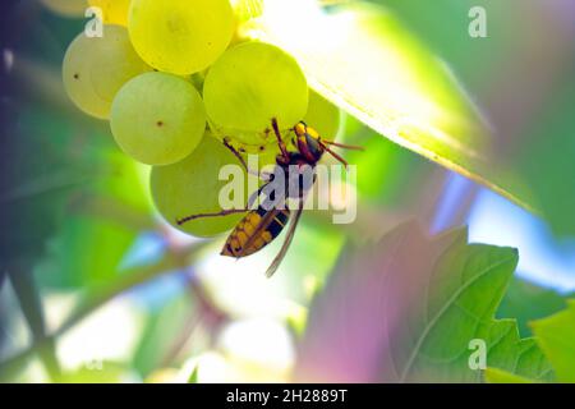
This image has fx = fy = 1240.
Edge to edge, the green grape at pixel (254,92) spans 1.7 cm.
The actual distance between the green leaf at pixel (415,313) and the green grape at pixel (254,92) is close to 7.7 cm.
